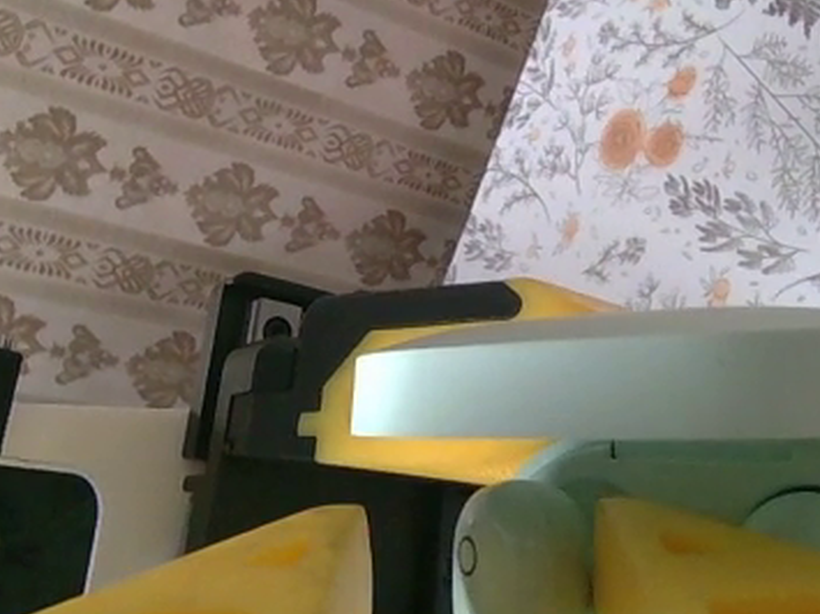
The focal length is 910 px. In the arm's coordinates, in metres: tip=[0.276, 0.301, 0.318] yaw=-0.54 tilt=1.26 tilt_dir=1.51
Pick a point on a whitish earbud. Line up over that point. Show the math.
Whitish earbud: pixel (523, 571)
Where the gripper would land: (482, 543)
Error right in the picture ≈ 0.004 m
Error up in the picture ≈ -0.003 m
Picture right, in the arm's axes = (cos(yaw), sin(yaw)) = (cos(-0.54), sin(-0.54)) = (0.858, -0.514)
Picture up, in the arm's axes = (-sin(yaw), cos(yaw)) = (0.514, 0.858)
Move = error right × picture right + error up × picture up = 0.004 × (0.858, -0.514) + (-0.003) × (0.514, 0.858) = (0.002, -0.005) m
New position = tip + move = (0.276, 0.301) + (0.002, -0.005) = (0.278, 0.296) m
Length of the move = √(0.002² + (-0.005)²) = 0.005 m
Lined up already (within 0.02 m)? 0.005 < 0.02, so yes
